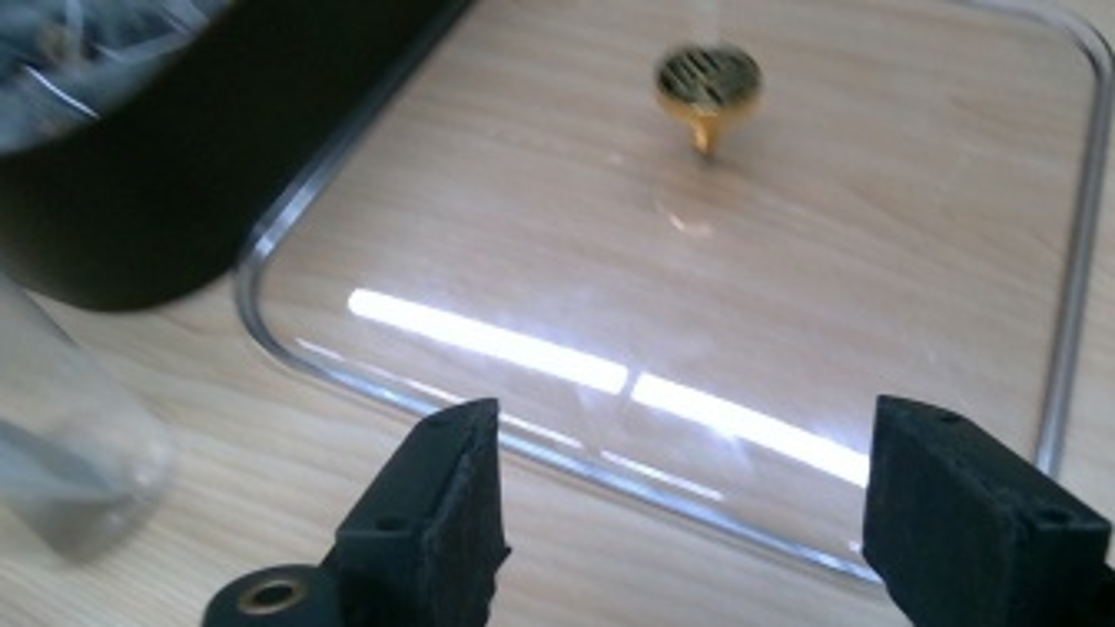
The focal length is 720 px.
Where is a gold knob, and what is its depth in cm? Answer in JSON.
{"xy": [708, 74], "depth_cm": 22.5}
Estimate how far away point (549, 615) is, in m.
0.180
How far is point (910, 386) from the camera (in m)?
0.207
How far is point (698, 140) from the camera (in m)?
0.248
